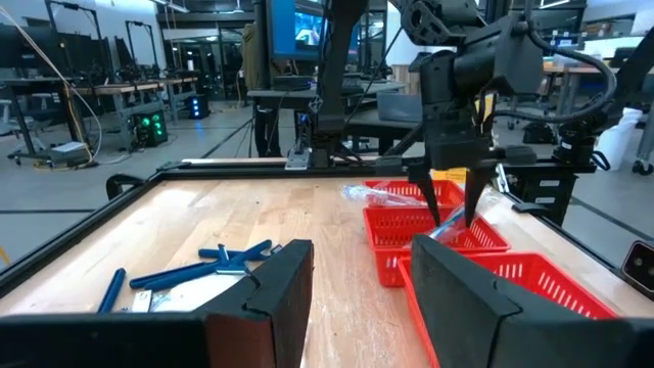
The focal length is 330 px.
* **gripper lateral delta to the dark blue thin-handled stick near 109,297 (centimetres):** 25.0 to the left
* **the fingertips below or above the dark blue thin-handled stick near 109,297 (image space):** above
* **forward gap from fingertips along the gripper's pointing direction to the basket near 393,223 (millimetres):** 318
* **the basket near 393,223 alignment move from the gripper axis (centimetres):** 7.7 to the right, 14.8 down
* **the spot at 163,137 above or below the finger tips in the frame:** above
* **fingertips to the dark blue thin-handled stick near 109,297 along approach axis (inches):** 7.7
